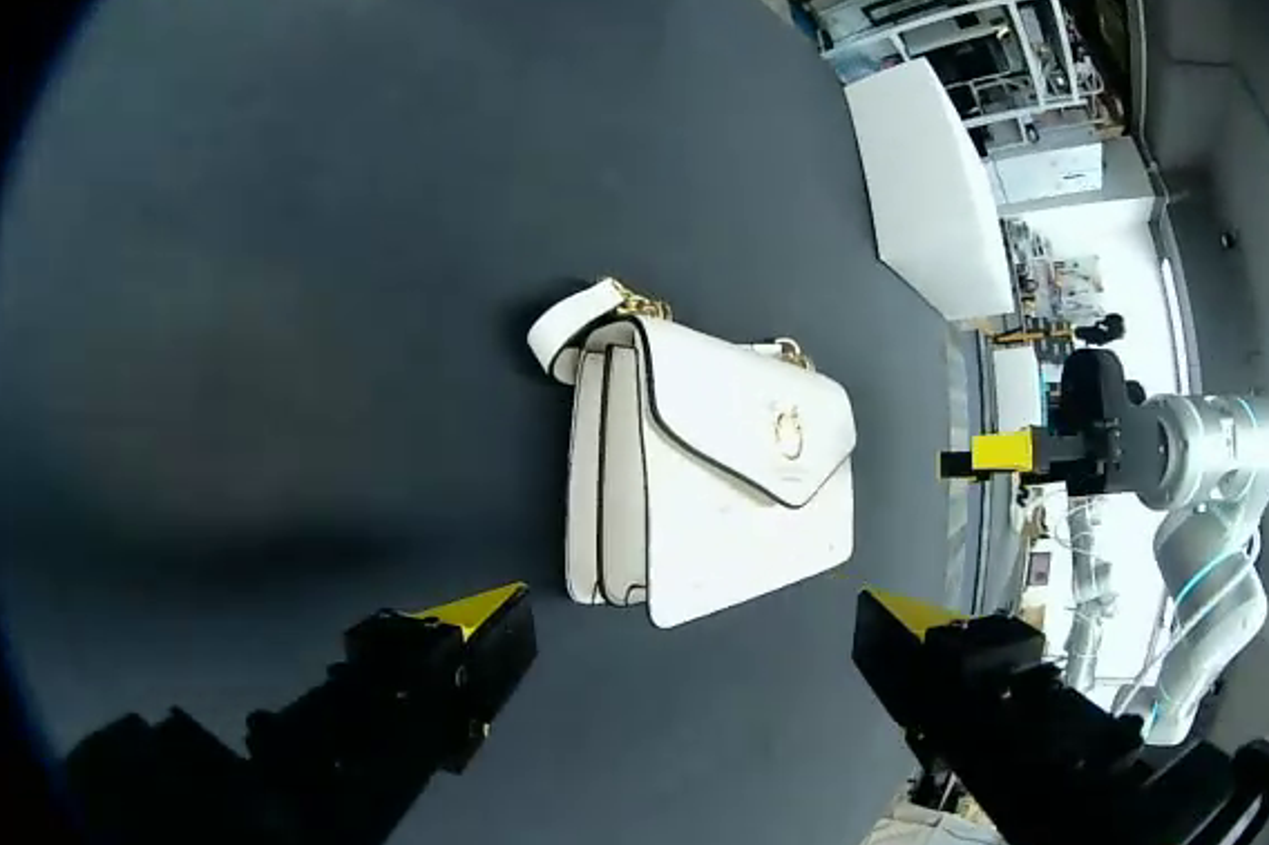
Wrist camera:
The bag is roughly 13.7 centimeters across.
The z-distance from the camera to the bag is 21.7 centimeters.
